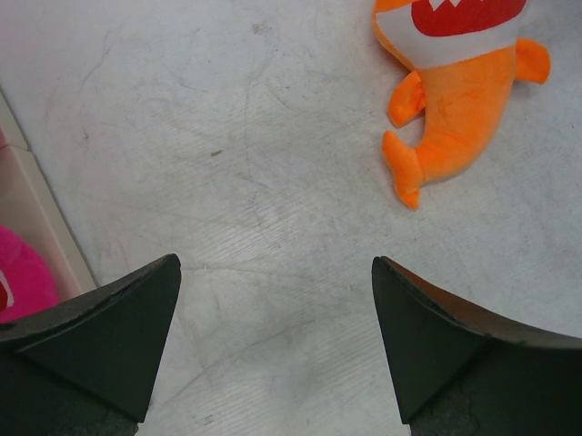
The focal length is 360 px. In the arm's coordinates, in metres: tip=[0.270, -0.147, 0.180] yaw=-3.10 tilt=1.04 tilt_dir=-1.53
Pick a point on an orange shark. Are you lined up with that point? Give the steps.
Orange shark: at (459, 47)
Where the gripper would land if it went straight down: (286, 271)
Offset right in the image ≈ 0.131 m
Offset up in the image ≈ 0.166 m
Image right, in the arm's axes = (cos(yaw), sin(yaw)) = (cos(-3.10), sin(-3.10)) = (-0.999, -0.042)
Image up, in the arm's axes = (-sin(yaw), cos(yaw)) = (0.042, -0.999)
Move = offset right * image right + offset up * image up = 0.131 * (-0.999, -0.042) + 0.166 * (0.042, -0.999) = (-0.124, -0.171) m
New position = tip + move = (0.270, -0.147) + (-0.124, -0.171) = (0.146, -0.318) m
Distance to move = sqrt((-0.124)^2 + (-0.171)^2) = 0.211 m
Lined up (within 0.02 m)? 0.211 >= 0.02, so no
